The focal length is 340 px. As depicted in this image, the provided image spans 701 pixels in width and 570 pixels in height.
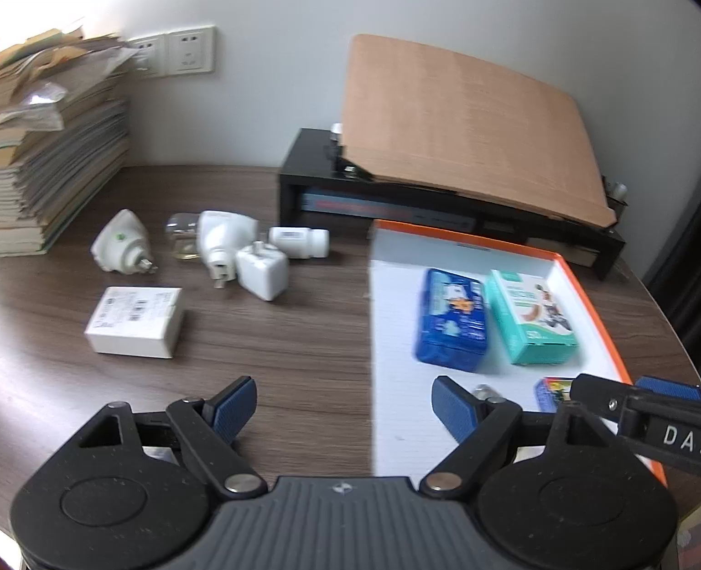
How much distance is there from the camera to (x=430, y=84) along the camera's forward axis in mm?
382

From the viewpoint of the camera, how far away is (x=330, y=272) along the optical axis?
1.108 ft

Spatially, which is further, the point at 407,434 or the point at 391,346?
the point at 391,346

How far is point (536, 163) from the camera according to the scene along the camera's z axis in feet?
1.22

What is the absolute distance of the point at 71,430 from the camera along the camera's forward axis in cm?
16.9

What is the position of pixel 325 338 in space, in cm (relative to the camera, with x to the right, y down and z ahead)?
(-2.0, 4.3, 27.5)

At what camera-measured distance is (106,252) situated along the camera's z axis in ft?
0.89

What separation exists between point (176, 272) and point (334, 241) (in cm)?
17.4

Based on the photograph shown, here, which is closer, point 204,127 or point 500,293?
point 500,293

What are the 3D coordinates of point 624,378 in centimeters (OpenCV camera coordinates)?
(24.0, 7.7, 21.7)

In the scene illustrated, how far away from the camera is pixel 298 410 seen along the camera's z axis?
223mm

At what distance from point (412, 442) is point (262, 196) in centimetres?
36.3

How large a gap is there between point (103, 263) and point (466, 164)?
0.40 meters

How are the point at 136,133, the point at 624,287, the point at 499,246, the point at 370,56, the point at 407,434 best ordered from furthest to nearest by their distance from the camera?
the point at 136,133
the point at 624,287
the point at 370,56
the point at 499,246
the point at 407,434

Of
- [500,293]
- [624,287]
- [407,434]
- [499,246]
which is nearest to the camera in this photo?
[407,434]

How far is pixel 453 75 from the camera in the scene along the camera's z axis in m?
0.39

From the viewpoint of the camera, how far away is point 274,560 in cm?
3.8

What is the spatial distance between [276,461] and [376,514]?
6.57 inches

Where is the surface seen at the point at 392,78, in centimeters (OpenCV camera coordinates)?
(5.5, -26.6, 37.7)

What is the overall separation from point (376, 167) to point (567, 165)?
283 mm

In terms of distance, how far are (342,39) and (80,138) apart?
1.316 feet

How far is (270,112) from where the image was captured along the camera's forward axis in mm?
478

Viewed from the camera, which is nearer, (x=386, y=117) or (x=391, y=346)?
(x=391, y=346)
